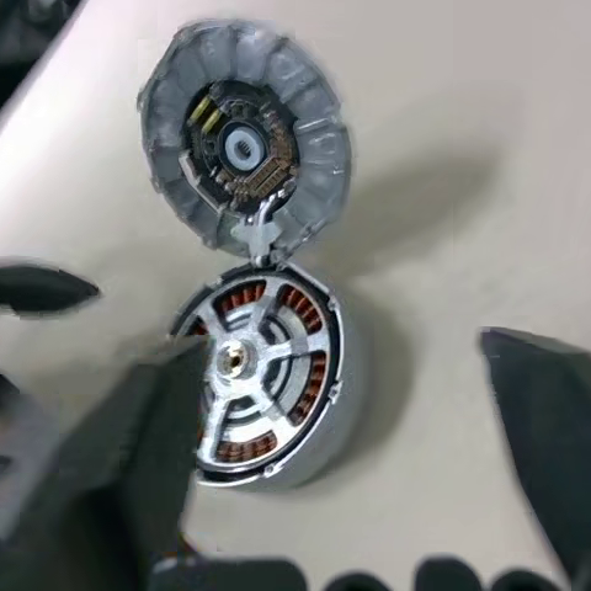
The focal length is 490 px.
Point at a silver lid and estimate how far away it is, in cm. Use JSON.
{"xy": [248, 147], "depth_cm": 17.6}
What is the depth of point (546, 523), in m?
0.079
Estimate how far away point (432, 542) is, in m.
0.154
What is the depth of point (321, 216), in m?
0.177
